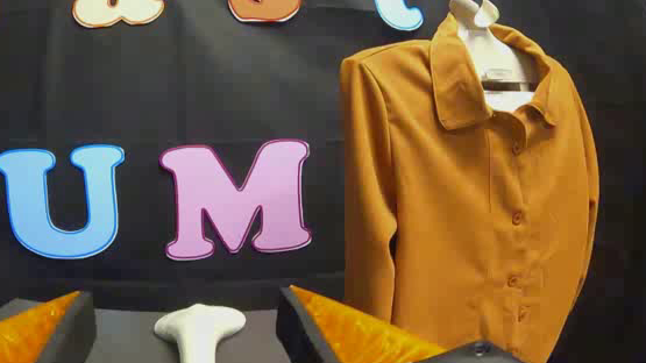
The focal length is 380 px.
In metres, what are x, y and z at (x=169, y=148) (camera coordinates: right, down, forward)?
(-0.361, -0.088, 0.846)

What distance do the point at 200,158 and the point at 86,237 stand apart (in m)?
0.367

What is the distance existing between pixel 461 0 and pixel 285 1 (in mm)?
630

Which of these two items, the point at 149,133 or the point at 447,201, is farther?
the point at 149,133

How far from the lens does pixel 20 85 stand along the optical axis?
0.689 meters

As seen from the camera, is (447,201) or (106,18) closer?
(447,201)

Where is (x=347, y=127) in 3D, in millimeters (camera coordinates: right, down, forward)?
(30, -70, 439)

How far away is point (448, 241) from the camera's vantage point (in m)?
0.424

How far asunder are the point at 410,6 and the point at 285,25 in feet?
1.501

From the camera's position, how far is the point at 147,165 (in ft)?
2.725

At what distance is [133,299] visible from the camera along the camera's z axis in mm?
841

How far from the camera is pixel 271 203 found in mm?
935

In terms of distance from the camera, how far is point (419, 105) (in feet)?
1.402

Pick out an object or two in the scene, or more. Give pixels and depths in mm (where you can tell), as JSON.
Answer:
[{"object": "orange shirt", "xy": [468, 201], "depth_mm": 430}, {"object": "pale hanger", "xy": [485, 38]}]

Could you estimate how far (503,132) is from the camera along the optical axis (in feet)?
1.430

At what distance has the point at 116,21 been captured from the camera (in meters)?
0.770

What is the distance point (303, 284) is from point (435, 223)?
0.634 m
